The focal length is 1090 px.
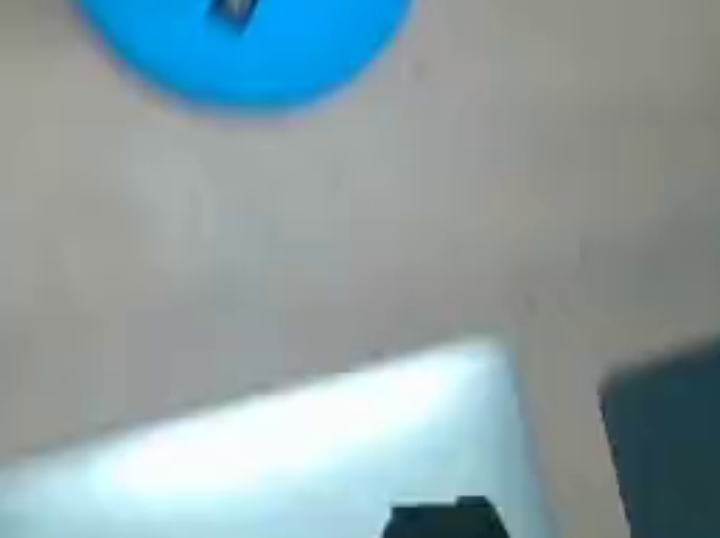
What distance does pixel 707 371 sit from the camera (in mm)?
479

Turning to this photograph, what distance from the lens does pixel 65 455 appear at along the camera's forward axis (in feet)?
1.218

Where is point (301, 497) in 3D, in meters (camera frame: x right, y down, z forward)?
(-0.023, 0.082, 0.402)

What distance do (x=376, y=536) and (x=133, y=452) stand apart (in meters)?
0.097

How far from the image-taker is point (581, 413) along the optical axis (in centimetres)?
45.4

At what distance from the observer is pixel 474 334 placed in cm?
43.7

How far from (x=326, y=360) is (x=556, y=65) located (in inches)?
6.19

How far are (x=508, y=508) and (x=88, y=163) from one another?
20.7cm

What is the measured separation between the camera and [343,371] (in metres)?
0.415

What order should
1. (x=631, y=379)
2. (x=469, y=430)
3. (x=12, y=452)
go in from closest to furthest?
(x=12, y=452), (x=469, y=430), (x=631, y=379)

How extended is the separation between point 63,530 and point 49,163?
0.127m

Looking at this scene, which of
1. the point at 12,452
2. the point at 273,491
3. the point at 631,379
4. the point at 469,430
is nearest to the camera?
the point at 12,452

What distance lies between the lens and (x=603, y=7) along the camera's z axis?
0.467 metres

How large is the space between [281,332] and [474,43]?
14.2 centimetres

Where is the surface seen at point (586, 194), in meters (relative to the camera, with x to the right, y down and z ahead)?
(0.092, -0.031, 0.460)

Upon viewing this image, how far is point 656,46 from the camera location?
47.7cm

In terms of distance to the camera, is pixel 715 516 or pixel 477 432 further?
pixel 715 516

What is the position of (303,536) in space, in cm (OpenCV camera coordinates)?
(-2.1, 9.6, 40.1)

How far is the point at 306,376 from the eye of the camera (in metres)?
0.409

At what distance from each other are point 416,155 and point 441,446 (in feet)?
0.368

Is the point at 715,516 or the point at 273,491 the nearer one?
the point at 273,491

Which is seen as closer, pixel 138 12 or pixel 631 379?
pixel 138 12

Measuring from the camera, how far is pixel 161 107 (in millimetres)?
391
